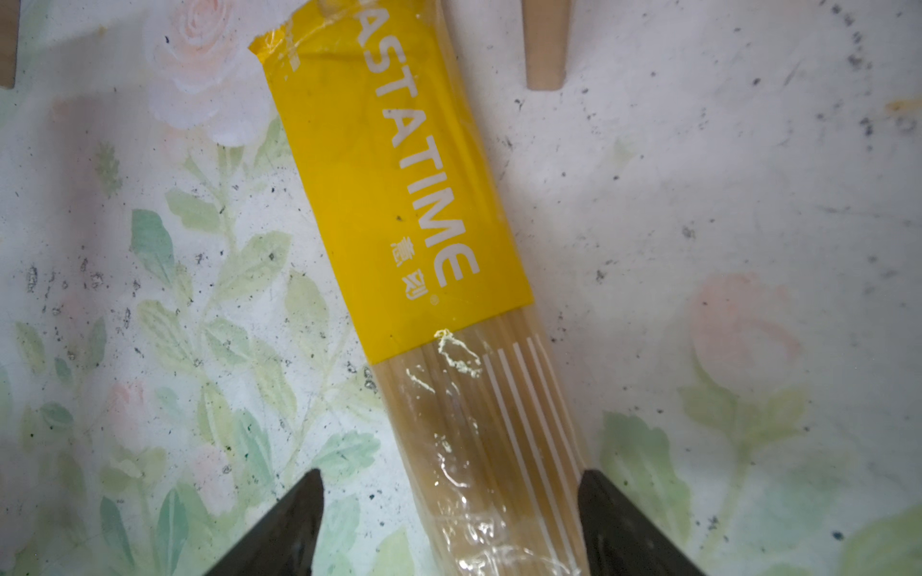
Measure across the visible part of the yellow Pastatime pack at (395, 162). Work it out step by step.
True size ≈ 7.6 cm
Edge pixels: (308, 195), (477, 133)
Size in the image = sqrt((477 - 308)^2 + (195 - 133)^2) = 180 px
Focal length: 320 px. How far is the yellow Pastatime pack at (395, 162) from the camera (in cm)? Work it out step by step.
Depth = focal length * true size / size in the image = 320 * 7.6 / 180 = 13.5 cm
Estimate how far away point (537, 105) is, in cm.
13.9
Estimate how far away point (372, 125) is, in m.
0.13
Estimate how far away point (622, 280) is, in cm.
13.2
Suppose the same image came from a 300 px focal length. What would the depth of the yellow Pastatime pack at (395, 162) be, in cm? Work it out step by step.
Depth = focal length * true size / size in the image = 300 * 7.6 / 180 = 12.7 cm
